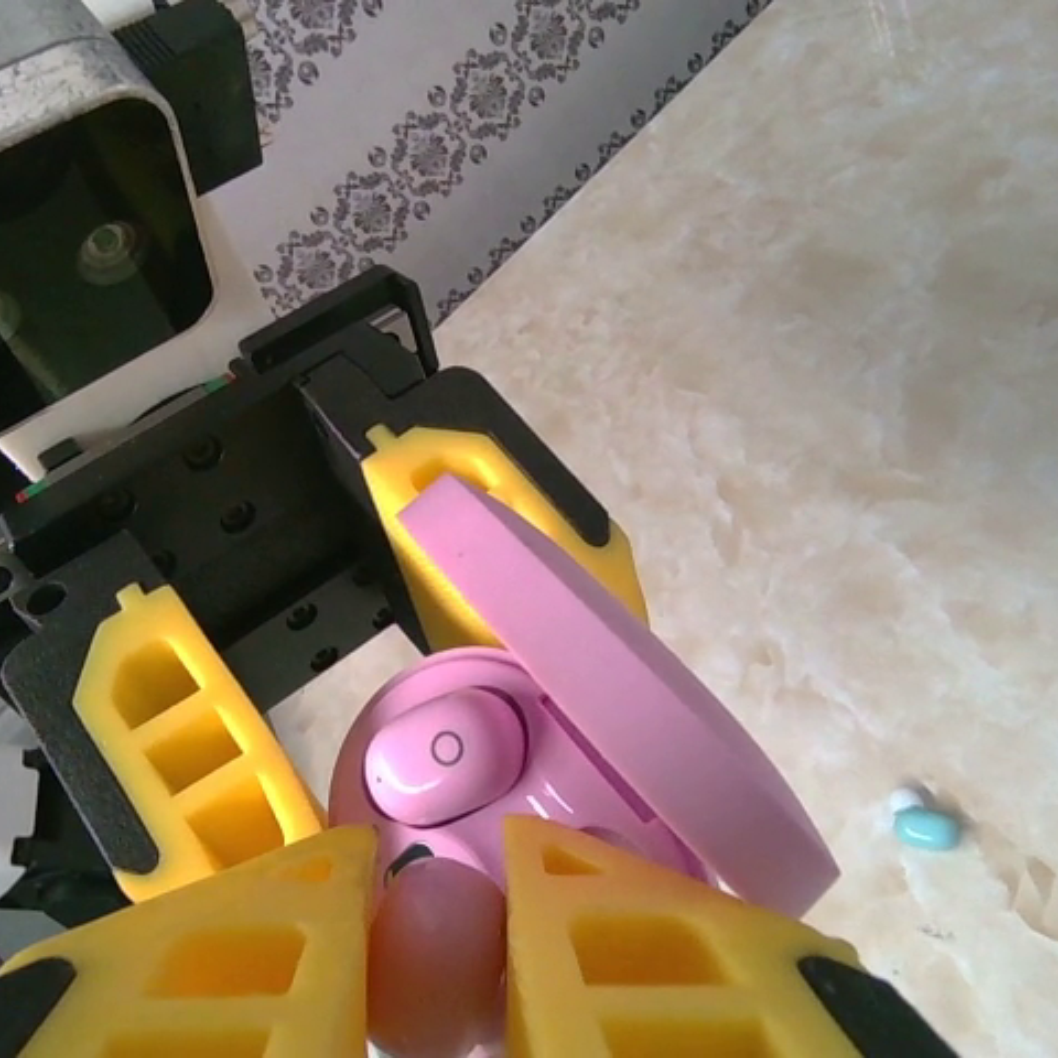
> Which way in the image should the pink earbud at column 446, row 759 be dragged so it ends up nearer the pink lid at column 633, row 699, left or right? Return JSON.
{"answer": "right"}
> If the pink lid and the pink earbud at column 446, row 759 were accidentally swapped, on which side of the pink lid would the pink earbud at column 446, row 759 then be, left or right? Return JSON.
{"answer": "right"}
